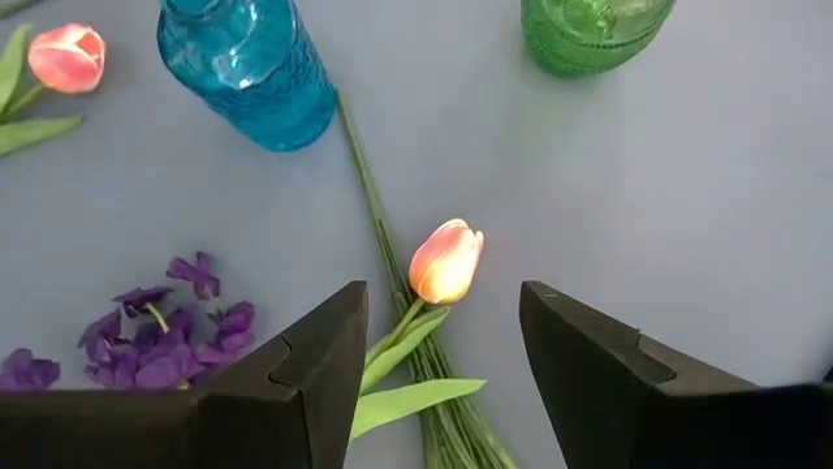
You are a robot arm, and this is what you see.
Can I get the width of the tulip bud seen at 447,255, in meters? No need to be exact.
about 0.03 meters
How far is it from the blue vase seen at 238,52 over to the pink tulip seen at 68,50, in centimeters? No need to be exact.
about 13 centimeters
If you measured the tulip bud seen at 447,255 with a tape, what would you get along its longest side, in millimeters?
about 48 millimeters
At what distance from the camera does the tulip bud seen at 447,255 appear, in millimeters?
about 219 millimeters
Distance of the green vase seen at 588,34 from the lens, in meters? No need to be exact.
about 0.20 meters
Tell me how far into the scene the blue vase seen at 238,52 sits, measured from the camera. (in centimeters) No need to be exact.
about 17 centimeters
